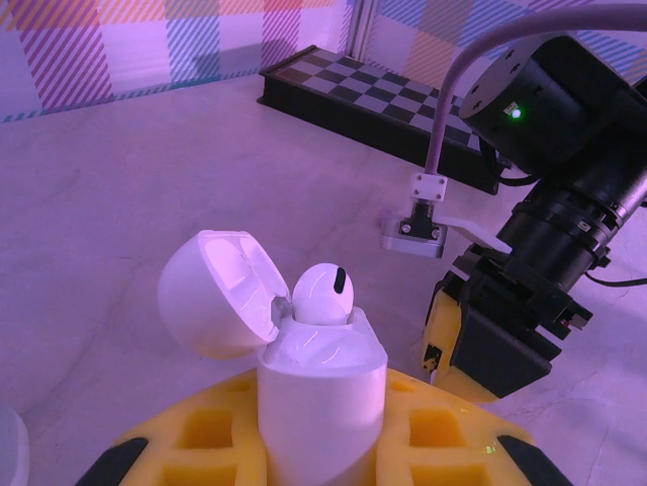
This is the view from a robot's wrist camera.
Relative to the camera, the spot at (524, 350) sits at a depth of 22.9 cm.
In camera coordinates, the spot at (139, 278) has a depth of 31.6 cm.
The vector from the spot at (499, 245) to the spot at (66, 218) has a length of 35.3 cm.
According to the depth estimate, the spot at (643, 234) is 50.7 cm from the camera.
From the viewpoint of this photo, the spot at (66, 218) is 34.9 cm away.
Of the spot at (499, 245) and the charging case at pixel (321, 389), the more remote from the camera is the spot at (499, 245).
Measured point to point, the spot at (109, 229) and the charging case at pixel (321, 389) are 34.9 cm apart.
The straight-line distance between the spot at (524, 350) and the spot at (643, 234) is 41.6 cm.
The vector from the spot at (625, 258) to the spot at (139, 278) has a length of 52.3 cm.
